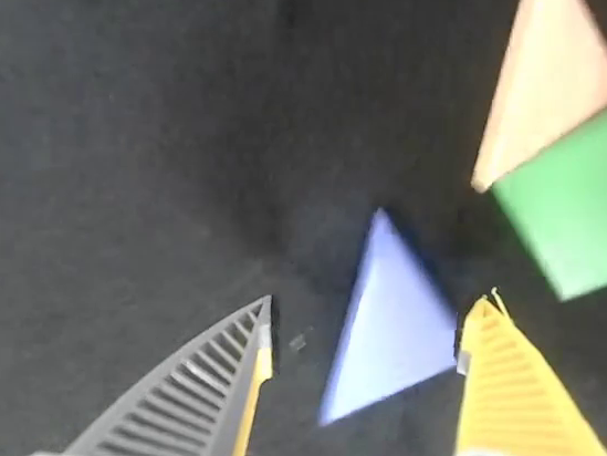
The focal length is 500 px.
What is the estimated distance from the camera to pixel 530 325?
0.14 metres

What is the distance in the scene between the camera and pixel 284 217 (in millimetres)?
122

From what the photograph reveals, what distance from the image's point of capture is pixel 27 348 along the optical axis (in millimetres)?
141

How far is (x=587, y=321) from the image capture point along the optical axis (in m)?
0.13

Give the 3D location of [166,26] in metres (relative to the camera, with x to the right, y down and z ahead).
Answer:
(-0.029, -0.042, 0.106)

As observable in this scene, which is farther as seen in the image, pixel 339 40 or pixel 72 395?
pixel 72 395

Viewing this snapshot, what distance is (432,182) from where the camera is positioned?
0.387ft

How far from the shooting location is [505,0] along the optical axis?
0.341 ft

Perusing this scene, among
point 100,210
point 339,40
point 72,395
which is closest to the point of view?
point 339,40

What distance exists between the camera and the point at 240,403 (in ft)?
0.31

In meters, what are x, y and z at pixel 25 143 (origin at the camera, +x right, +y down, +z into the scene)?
(-0.066, -0.020, 0.121)

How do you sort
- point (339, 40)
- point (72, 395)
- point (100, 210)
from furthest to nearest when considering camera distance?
1. point (72, 395)
2. point (100, 210)
3. point (339, 40)

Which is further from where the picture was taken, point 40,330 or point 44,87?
point 40,330

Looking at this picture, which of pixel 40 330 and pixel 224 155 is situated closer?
pixel 224 155

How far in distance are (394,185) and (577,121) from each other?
42 millimetres

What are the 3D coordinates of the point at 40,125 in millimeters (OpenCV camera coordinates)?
(-62, -24, 119)

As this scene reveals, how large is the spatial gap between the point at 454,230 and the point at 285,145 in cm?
4.6

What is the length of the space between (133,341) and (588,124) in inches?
4.93

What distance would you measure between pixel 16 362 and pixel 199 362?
7.7 cm

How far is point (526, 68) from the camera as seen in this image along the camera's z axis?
10.6cm

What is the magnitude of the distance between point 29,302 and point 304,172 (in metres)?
0.08

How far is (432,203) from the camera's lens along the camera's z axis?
0.395ft

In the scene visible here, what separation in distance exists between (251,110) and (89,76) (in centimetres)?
3.7
